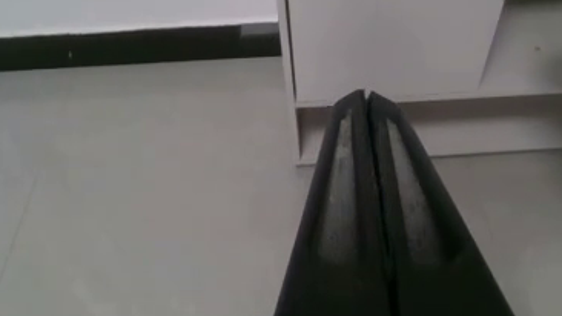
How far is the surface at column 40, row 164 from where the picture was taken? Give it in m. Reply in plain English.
The image puts the surface at column 40, row 164 at a depth of 0.708 m.
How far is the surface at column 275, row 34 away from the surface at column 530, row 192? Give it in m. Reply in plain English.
The direct distance between the surface at column 275, row 34 and the surface at column 530, row 192 works out to 0.433 m.
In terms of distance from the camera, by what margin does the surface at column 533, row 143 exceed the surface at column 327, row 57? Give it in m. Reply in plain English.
Along the viewing axis, the surface at column 533, row 143 lies beyond the surface at column 327, row 57 by 0.156 m.
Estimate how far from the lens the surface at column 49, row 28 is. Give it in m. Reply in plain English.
The camera's distance to the surface at column 49, row 28 comes out to 0.760 m.
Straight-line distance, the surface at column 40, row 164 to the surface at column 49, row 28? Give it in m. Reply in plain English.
The distance of the surface at column 40, row 164 from the surface at column 49, row 28 is about 0.210 m.
